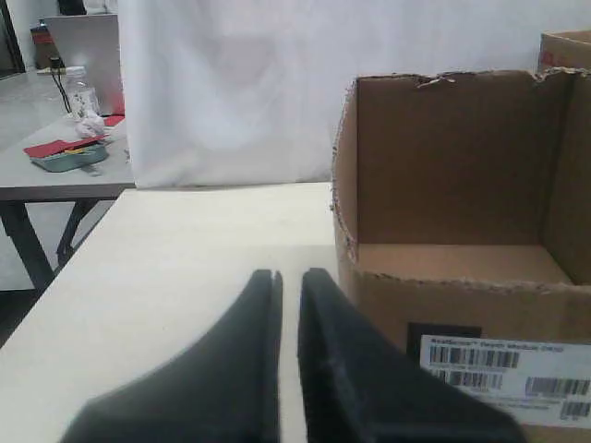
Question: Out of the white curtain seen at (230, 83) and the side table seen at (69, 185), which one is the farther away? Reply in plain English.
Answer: The side table is farther.

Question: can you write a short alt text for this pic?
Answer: a dark gripper reaches over a white table beside an open cardboard box with barcode labels.

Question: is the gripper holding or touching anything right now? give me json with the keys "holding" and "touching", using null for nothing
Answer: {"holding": null, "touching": null}

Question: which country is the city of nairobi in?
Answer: kenya

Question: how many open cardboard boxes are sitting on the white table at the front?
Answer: just one

